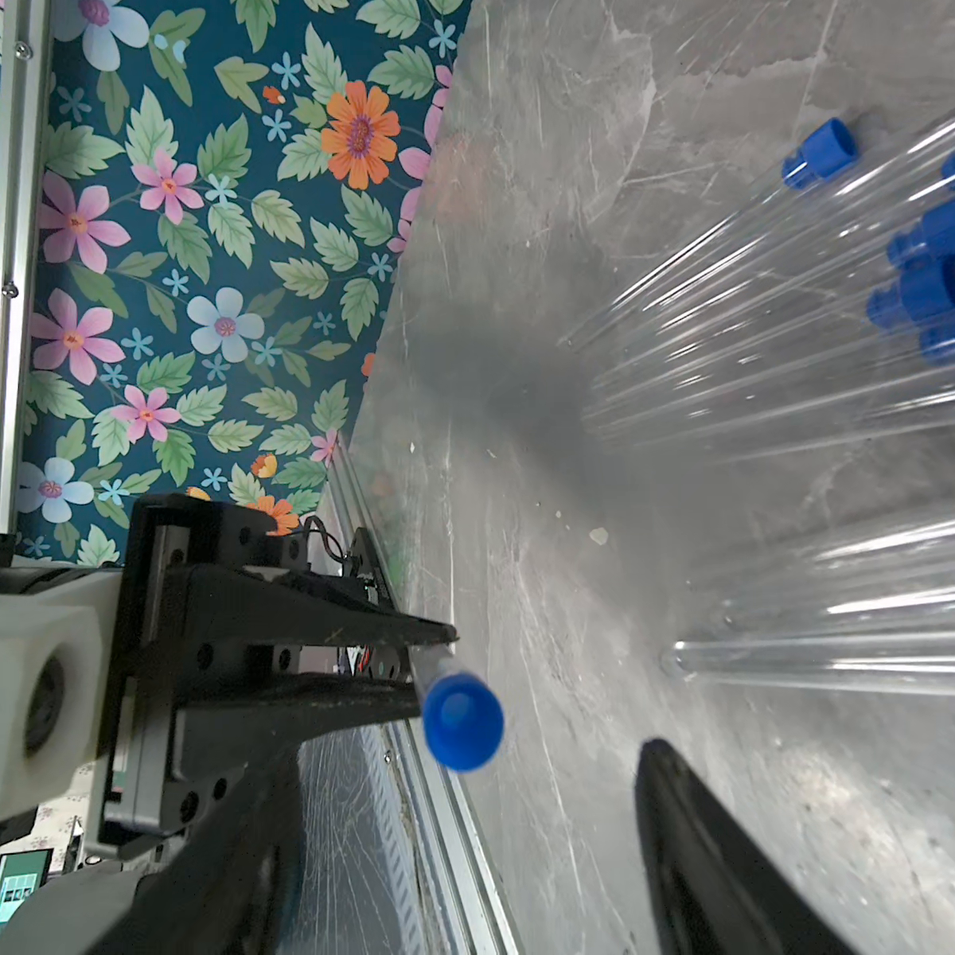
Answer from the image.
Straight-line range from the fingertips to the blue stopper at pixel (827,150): twenty-two centimetres.
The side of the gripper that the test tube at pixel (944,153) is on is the right.
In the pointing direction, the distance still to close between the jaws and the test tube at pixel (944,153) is thirteen centimetres.
